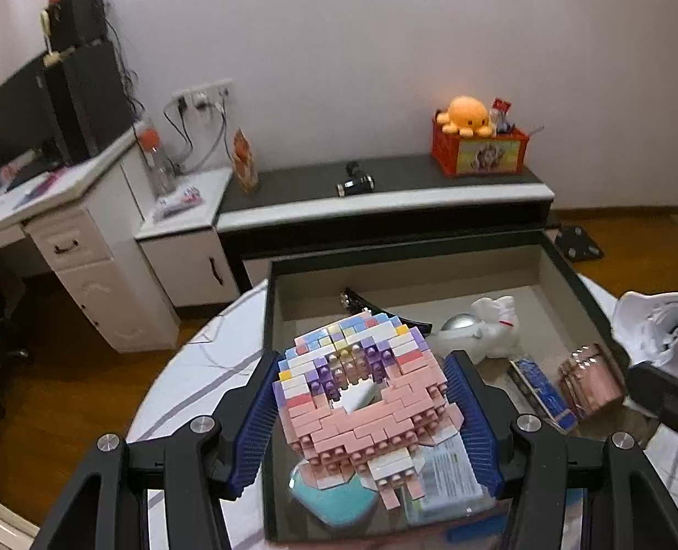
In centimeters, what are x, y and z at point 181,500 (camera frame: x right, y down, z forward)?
(-3.2, 4.4, 5.1)

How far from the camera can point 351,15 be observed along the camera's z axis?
90.5 centimetres

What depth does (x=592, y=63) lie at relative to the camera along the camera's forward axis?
964mm

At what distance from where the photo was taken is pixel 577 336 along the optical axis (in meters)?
0.253

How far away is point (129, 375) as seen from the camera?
1.096 metres

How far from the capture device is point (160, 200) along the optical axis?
111.1 cm

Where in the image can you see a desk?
(39,214)

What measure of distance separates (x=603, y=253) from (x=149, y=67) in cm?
214.4

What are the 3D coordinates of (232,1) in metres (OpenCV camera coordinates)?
(-0.378, -0.912, 0.824)

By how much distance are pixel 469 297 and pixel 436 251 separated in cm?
5.8

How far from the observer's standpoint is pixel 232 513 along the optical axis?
0.634 ft

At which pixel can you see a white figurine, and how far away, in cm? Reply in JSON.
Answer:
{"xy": [485, 326], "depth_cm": 24.4}

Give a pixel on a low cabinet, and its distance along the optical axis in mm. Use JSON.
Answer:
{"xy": [387, 200], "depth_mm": 1034}

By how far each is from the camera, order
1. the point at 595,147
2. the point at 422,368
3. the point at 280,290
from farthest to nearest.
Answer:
the point at 595,147
the point at 280,290
the point at 422,368

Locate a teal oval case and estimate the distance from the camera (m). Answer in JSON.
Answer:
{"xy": [337, 500], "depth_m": 0.172}

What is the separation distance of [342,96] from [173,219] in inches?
28.67

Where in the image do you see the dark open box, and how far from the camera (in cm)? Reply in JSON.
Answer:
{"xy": [558, 262], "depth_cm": 28.2}

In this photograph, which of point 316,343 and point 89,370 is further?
point 89,370

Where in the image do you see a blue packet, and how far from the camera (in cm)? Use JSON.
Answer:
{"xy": [541, 392], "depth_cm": 22.1}

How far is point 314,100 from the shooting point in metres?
1.112

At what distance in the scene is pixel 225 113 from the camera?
43.41 inches

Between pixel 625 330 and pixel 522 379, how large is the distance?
16.0cm

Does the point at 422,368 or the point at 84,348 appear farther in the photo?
the point at 84,348
